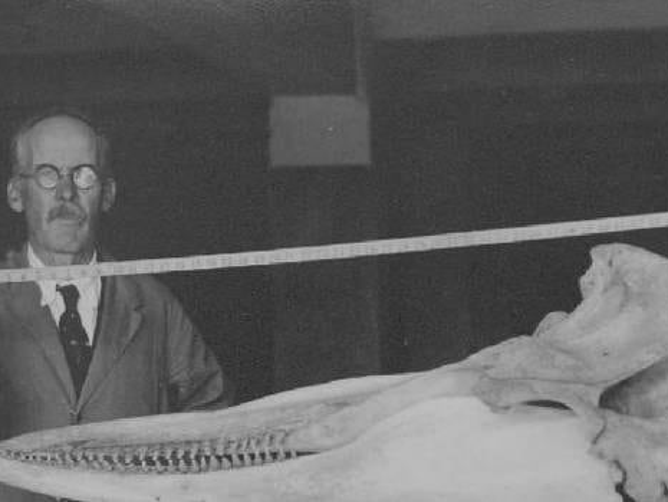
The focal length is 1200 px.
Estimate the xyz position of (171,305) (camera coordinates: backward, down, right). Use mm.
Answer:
(-2472, 113, -336)

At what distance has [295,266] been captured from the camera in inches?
97.6

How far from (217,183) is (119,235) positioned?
23 cm

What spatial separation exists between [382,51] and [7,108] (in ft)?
2.60

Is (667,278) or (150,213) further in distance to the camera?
(150,213)

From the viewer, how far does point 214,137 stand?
249 centimetres

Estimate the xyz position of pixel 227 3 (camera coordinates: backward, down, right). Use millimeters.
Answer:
(-2523, -521, -224)

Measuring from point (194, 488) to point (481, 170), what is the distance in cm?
93

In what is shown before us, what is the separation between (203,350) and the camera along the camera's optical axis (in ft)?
8.14

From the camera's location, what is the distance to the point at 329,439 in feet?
6.63

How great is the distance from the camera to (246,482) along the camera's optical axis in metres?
1.99

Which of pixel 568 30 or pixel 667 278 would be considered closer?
pixel 667 278

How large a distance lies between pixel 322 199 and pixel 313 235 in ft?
0.25

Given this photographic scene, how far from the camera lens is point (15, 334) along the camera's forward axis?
2.46m

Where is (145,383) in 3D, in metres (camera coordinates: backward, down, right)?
(-2.48, 0.27, -0.39)

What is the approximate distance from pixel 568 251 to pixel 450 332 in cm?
30

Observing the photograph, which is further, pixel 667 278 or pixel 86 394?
pixel 86 394

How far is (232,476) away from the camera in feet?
6.57

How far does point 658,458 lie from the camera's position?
75.1 inches

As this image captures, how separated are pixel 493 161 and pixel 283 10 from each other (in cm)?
54

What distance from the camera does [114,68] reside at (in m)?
2.50
